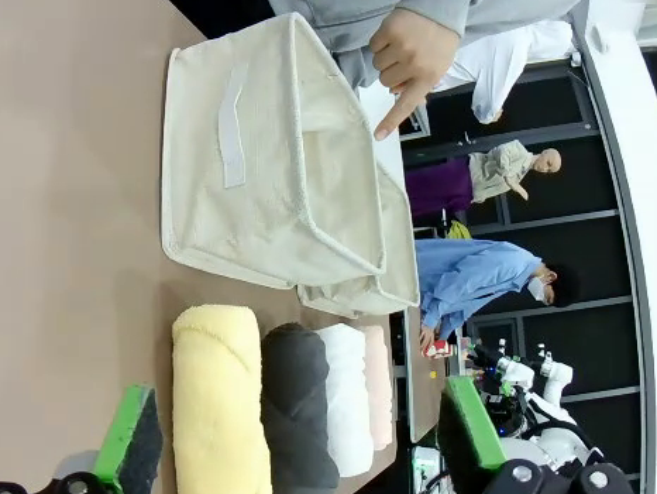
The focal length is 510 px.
What's the z-distance of the surface at <630, 119> from the camera?
[A] 273 in
[B] 88 in
[C] 155 in
[D] 480 in
C
Based on this photo, what's the distance between the surface at <656, 67> and the surface at <618, 410>?
[A] 122 in
[B] 264 in
A
In the actual world, the surface at <162, 288> is how far from the surface at <630, 119>?
[A] 185 in
[B] 86 in
A
Order the surface at <618, 410> and the surface at <162, 288> by distance to the camera: which is closest?
[A] the surface at <618, 410>
[B] the surface at <162, 288>
B
The surface at <55, 460> and the surface at <656, 67>: how much farther off is the second one?
[A] 236 in
[B] 144 in
[C] 387 in
B
Quick one: depth of the surface at <236, 319>?
[A] 16 in
[B] 23 in
[C] 33 in
A
Find the depth of the surface at <553, 435>.
[A] 23 in
[B] 44 in
B
